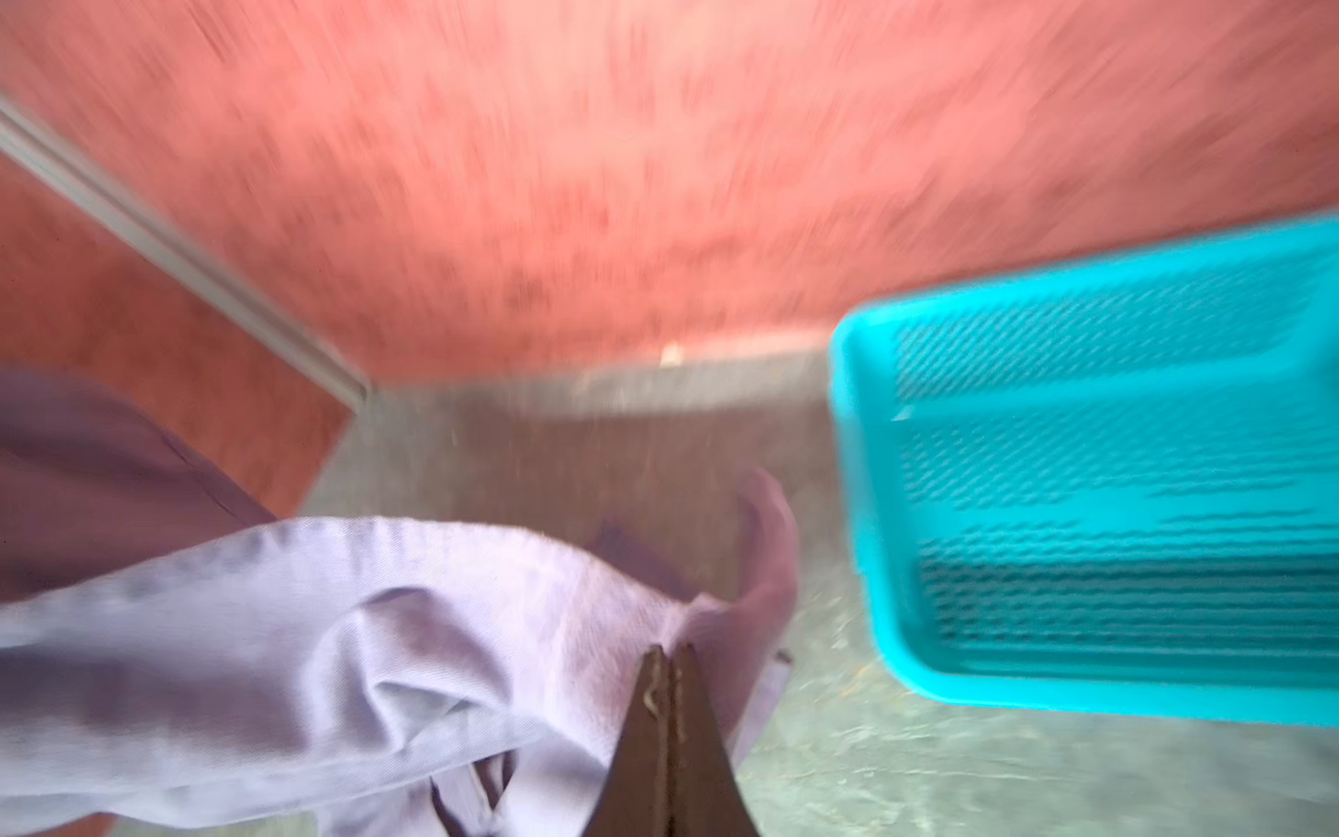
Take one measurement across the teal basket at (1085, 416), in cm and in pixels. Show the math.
Physical size ≈ 28.3 cm
Opposite edges: (1084, 261), (1084, 711)
Size in pixels = 711 - 261 = 450 px
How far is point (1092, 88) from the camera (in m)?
0.32
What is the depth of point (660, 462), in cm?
51.6
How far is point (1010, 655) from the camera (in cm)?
32.3
